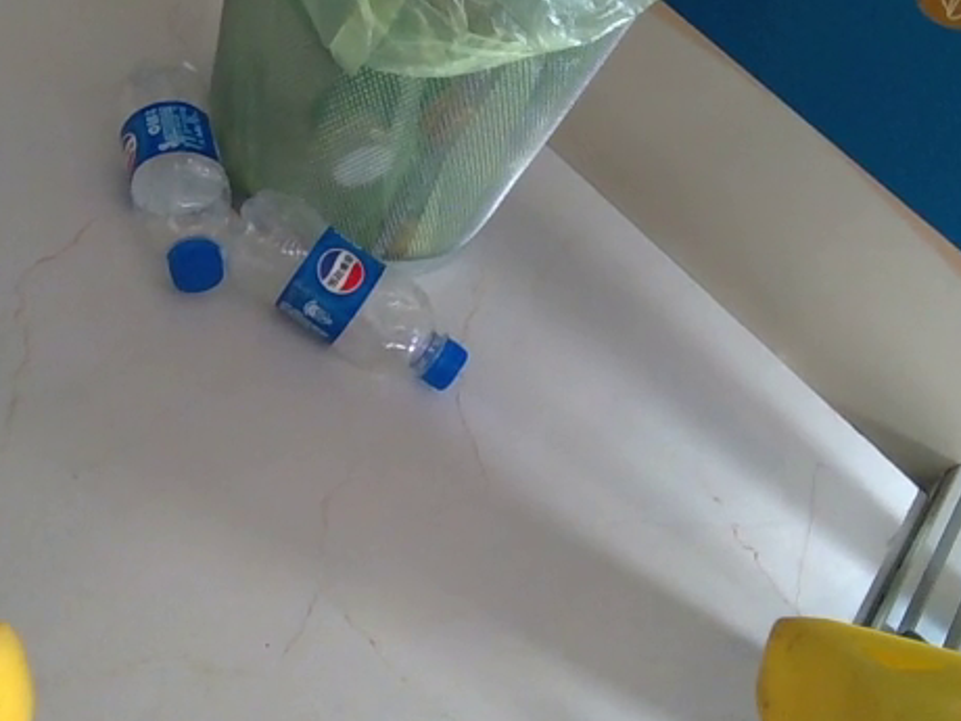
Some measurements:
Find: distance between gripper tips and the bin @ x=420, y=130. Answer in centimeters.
39.0 cm

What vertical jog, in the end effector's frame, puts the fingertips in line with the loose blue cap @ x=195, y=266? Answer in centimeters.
Down 8.2 cm

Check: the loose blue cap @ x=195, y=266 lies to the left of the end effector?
Yep

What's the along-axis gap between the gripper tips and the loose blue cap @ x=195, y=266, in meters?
0.370 m

